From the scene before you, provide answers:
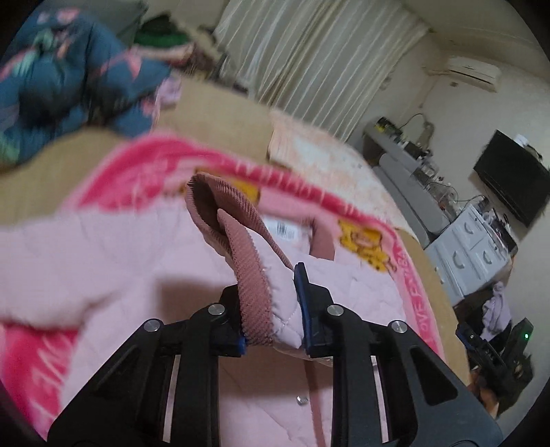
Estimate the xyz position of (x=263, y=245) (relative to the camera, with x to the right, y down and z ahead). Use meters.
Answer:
(-0.006, 0.014, 0.112)

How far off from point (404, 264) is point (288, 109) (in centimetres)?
236.4

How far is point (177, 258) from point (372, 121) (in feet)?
9.861

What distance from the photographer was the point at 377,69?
192.8cm

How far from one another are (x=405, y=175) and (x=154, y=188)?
6.752ft

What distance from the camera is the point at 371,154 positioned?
8.363 feet

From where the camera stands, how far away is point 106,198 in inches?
11.66

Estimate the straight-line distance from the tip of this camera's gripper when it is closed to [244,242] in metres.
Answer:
0.038

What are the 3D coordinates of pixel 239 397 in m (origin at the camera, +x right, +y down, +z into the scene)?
(-0.040, 0.203, 0.175)

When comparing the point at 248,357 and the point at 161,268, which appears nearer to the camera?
the point at 248,357

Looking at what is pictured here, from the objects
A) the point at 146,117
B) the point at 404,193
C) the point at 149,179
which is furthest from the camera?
the point at 404,193

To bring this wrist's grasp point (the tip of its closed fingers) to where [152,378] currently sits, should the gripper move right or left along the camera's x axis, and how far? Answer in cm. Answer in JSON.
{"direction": "left", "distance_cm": 3.7}

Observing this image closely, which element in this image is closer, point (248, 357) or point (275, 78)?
point (248, 357)

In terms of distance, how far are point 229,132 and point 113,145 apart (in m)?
0.442

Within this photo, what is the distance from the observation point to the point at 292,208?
1.760 feet

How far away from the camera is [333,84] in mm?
2142

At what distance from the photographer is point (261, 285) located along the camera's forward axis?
8.9 centimetres

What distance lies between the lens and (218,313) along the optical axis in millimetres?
73

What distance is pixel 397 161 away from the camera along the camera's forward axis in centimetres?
187.0

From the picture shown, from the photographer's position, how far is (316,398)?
20.0cm

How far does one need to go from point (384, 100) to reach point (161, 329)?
3132 mm

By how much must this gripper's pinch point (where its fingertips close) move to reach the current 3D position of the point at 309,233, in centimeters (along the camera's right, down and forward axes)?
(7.4, -0.2, 31.4)

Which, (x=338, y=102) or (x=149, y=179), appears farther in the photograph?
(x=338, y=102)

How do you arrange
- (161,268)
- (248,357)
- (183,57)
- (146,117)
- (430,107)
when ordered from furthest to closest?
(430,107) → (183,57) → (146,117) → (161,268) → (248,357)

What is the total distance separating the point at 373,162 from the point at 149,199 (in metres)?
2.635

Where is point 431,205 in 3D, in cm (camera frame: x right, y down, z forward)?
(128.9, -11.1, 138.6)

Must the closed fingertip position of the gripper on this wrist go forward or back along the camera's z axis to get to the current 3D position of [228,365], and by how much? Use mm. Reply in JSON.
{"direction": "forward", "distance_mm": 72}
